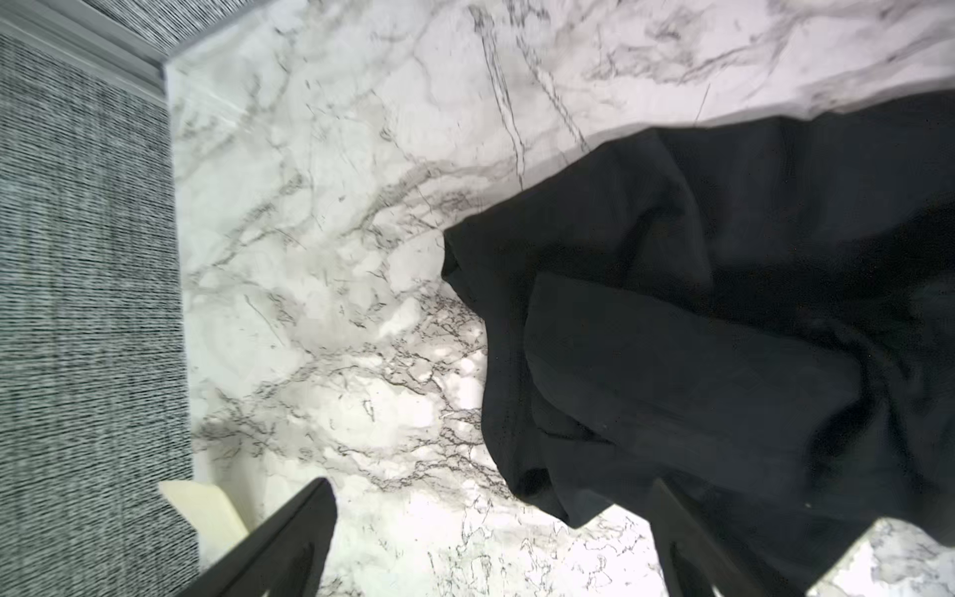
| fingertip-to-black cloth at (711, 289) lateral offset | Right 122 millimeters |
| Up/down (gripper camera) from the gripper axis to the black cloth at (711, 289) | Up |
